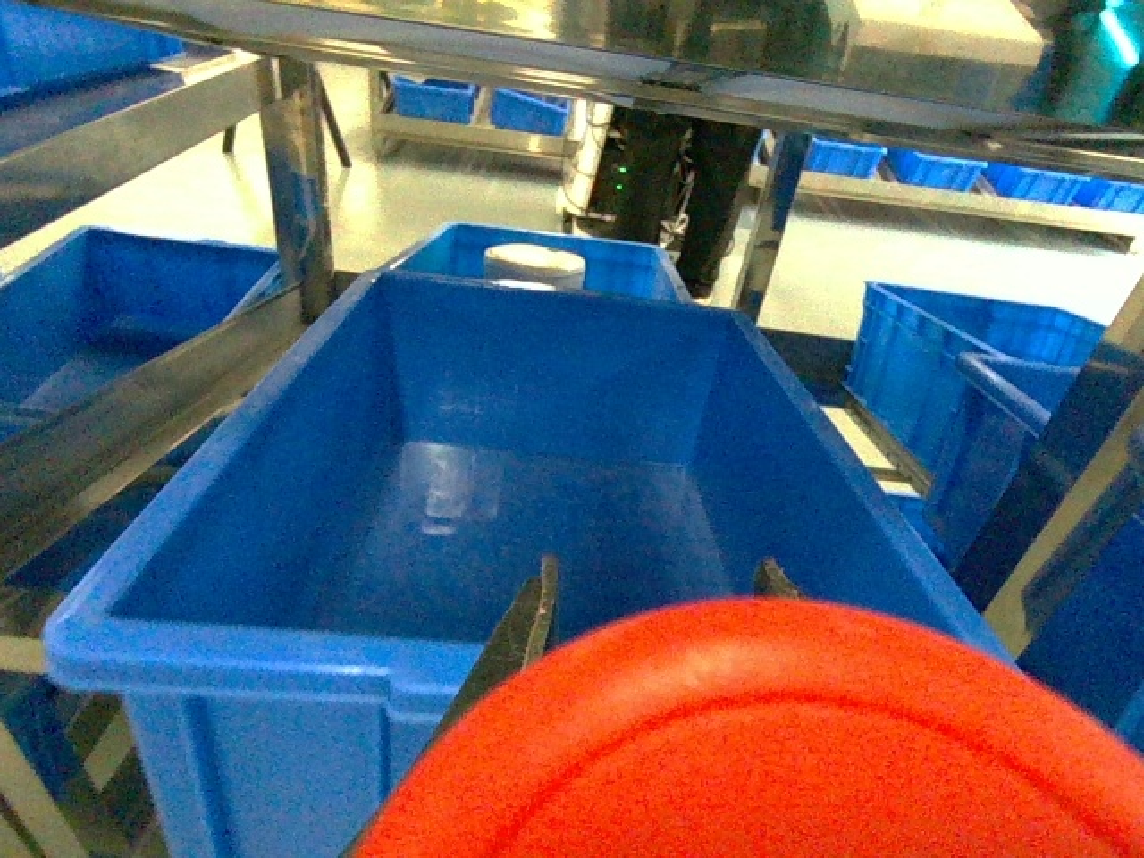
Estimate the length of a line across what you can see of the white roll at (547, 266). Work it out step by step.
Real size ~ 13.5 cm
Edge pixels: (484, 258), (583, 271)
Apparent size = sqrt((583 - 484)**2 + (271 - 258)**2) = 100 px
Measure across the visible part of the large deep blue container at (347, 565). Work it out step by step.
Real size ~ 40.6 cm
Edge pixels: (49, 654), (827, 424)
Apparent size = sqrt((827 - 49)**2 + (654 - 424)**2) = 811 px
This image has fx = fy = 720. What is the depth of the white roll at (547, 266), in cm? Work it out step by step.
Depth = focal length * real size / apparent size = 720 * 13.5 / 100 = 97.2 cm
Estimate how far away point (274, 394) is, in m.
0.403
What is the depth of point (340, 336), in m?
0.527
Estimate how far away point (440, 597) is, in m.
0.532
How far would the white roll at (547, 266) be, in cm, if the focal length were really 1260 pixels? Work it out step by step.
Depth = focal length * real size / apparent size = 1260 * 13.5 / 100 = 170.1 cm
